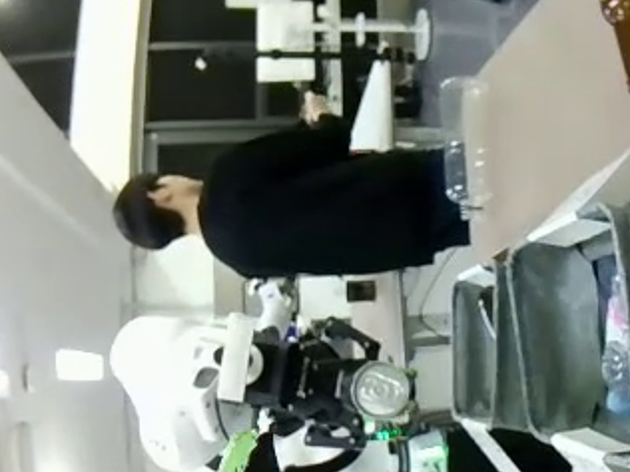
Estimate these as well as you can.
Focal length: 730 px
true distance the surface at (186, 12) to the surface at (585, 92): 205 inches
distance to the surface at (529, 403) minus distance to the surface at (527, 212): -10 inches
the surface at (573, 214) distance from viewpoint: 23 inches
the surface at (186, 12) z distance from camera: 219 inches
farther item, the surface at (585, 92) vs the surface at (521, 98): The surface at (521, 98)
